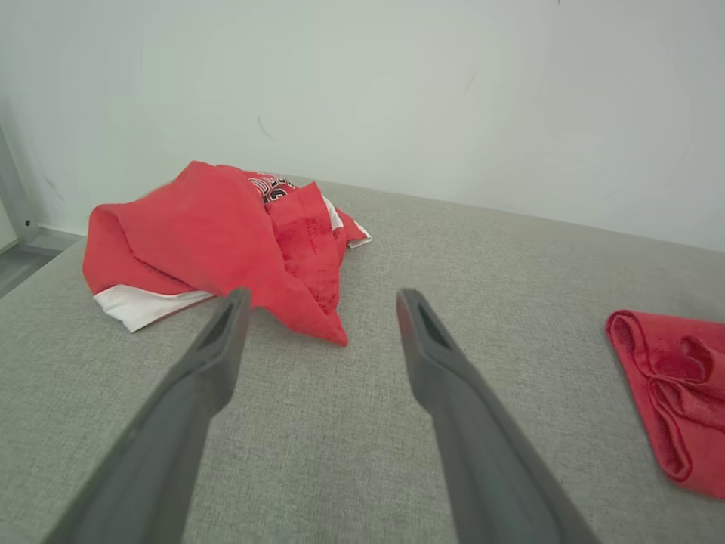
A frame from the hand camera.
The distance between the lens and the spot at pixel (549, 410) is 22 cm.
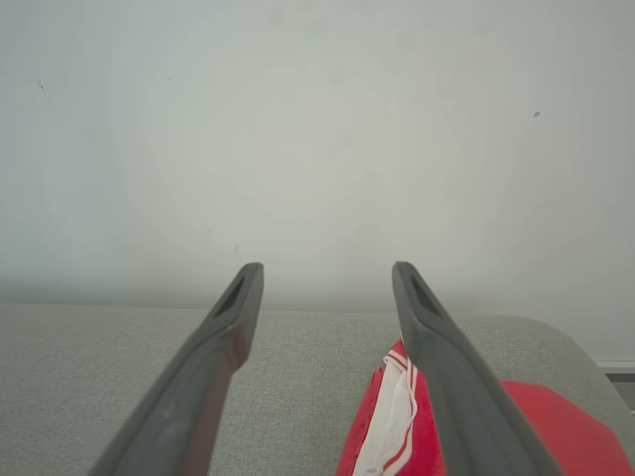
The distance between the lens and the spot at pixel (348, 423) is 28 cm.
